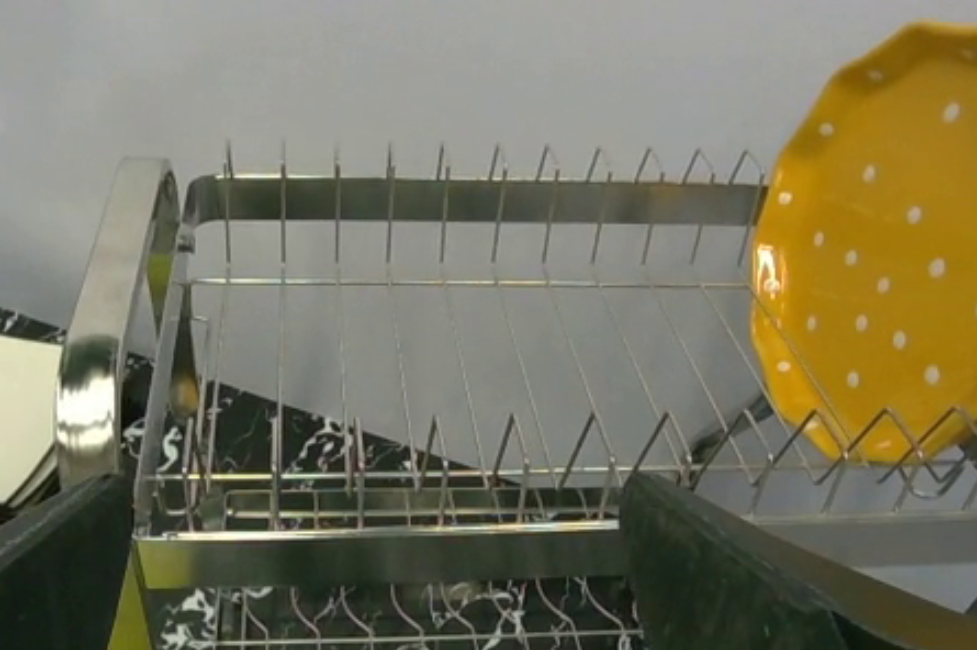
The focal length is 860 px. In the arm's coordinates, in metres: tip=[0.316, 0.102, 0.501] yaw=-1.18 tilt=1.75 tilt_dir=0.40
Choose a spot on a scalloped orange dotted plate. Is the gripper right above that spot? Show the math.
Scalloped orange dotted plate: pixel (914, 264)
Going straight down, the gripper lands: below the picture
Offset right in the picture ≈ 0.242 m
Offset up in the picture ≈ 0.223 m
Picture right, in the arm's axes = (cos(yaw), sin(yaw)) = (cos(-1.18), sin(-1.18)) = (0.381, -0.925)
Picture up, in the arm's axes = (-sin(yaw), cos(yaw)) = (0.925, 0.381)
Move = offset right × picture right + offset up × picture up = 0.242 × (0.381, -0.925) + 0.223 × (0.925, 0.381) = (0.298, -0.139) m
Target = tip + move = (0.316, 0.102) + (0.298, -0.139) = (0.614, -0.037) m
Distance to move = √(0.298² + (-0.139)²) = 0.329 m
Lined up (within 0.02 m)? 0.329 ≥ 0.02, so no
